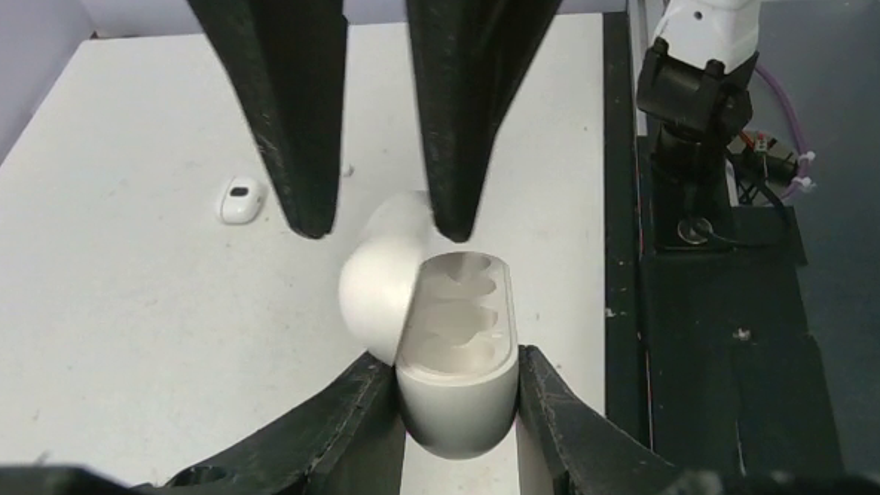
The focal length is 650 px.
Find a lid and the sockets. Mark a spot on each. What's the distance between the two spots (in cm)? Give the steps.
Lid: at (379, 284), depth ≈ 12.2 cm
Sockets: at (458, 309), depth ≈ 12.7 cm
Gap in the image plane ≈ 1.5 cm
Depth gap = 12.7 - 12.2 = 0.5 cm
Distance = √(gap in the image plane² + depth gap²) = √(1.5² + 0.5²) = 1.6 cm
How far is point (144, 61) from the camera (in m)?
0.829
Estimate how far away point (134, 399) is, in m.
0.560
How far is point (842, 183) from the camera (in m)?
0.594
